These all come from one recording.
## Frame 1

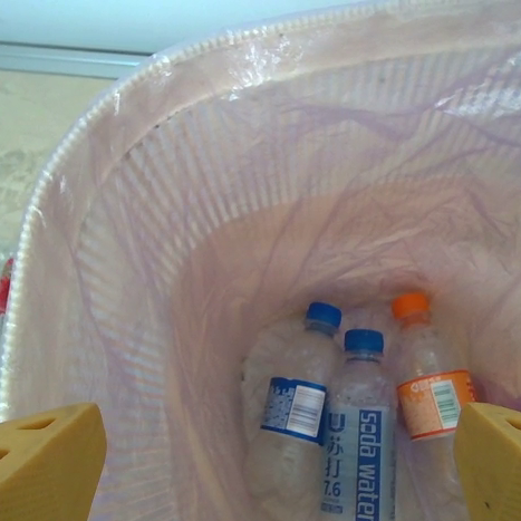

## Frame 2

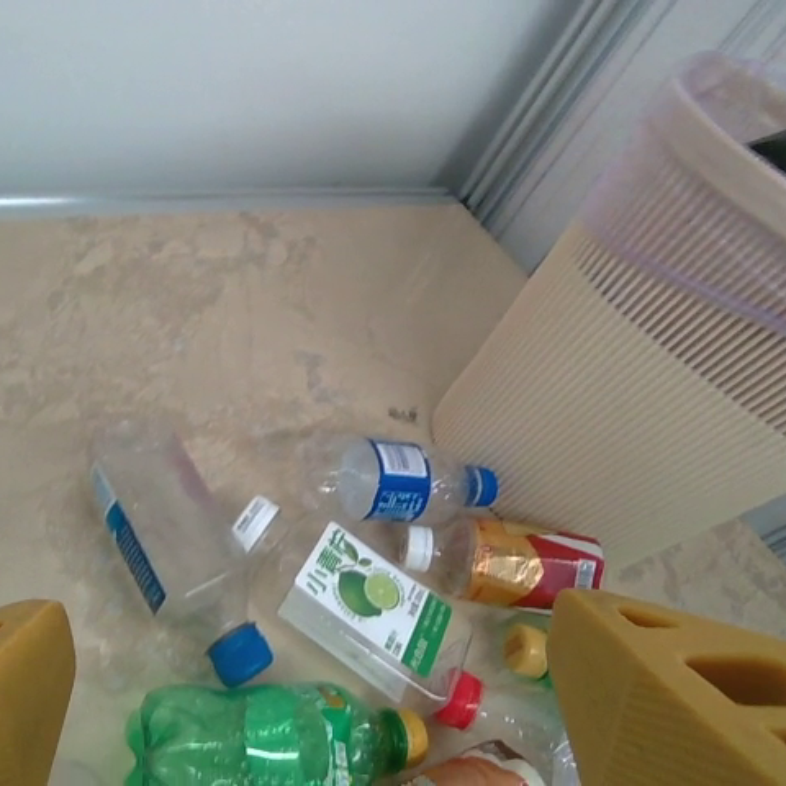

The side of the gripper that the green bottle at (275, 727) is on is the left.
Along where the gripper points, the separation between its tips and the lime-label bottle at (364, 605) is 0.21 m.
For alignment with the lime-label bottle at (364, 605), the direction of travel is right.
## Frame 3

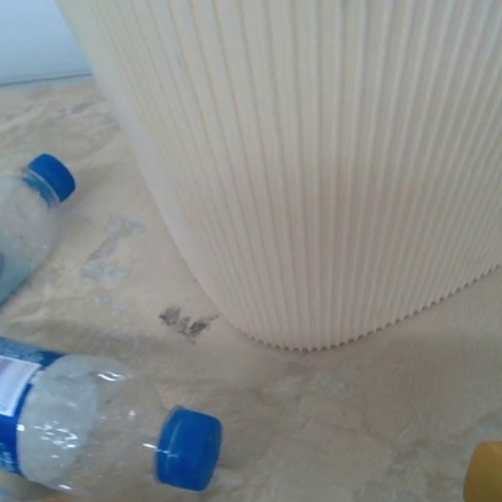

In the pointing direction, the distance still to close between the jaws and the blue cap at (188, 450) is 0.07 m.
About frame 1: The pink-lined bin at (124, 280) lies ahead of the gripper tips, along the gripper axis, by 0.08 m.
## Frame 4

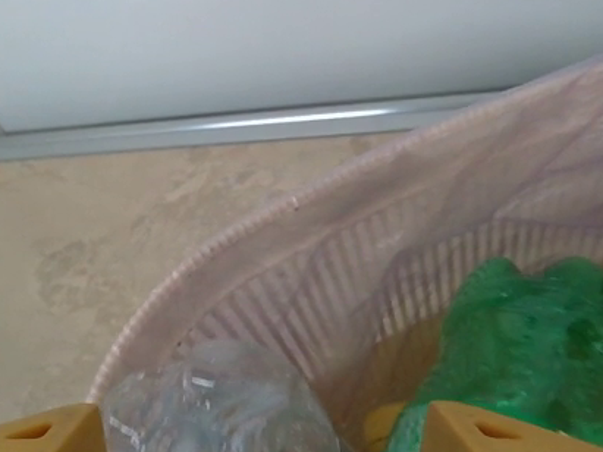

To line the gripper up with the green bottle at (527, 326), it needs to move 0.08 m to the right.
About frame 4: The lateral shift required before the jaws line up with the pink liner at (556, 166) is 0.10 m to the right.
